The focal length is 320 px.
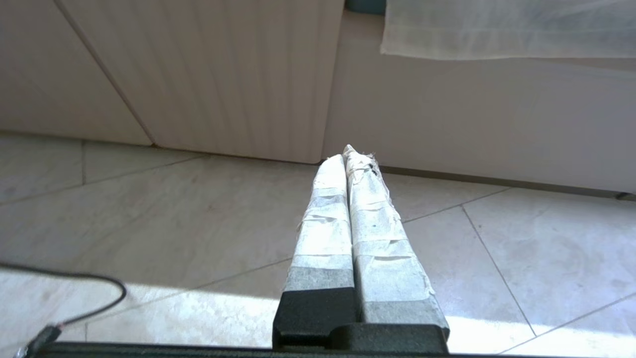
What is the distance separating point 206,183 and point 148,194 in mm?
144

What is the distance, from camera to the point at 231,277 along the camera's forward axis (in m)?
0.730

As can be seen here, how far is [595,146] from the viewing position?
27.24 inches

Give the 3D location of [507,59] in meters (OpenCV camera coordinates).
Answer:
(0.303, -0.197, 0.514)

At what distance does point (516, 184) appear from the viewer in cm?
88.7

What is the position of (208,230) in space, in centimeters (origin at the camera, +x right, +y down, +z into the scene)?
(-27.2, 12.0, 77.7)

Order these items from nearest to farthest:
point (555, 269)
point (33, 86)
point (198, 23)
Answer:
point (198, 23)
point (33, 86)
point (555, 269)

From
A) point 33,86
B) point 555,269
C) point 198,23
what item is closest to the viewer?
point 198,23

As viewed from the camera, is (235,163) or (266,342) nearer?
(266,342)

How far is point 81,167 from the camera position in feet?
2.708

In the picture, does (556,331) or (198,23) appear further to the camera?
(556,331)

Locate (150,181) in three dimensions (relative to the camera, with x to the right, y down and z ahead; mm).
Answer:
(-439, 0, 824)

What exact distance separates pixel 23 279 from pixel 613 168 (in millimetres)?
1374

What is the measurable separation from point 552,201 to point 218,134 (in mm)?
910

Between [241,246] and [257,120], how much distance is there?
0.301 m

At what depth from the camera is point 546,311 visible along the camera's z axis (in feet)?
2.423

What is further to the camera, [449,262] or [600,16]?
[449,262]

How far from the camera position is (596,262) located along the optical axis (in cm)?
80.4

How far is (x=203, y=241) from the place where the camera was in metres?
0.764

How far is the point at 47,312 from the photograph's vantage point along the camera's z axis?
0.663 meters

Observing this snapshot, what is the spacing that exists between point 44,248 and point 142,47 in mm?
538

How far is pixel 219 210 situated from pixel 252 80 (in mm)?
362

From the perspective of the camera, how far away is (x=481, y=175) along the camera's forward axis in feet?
2.767
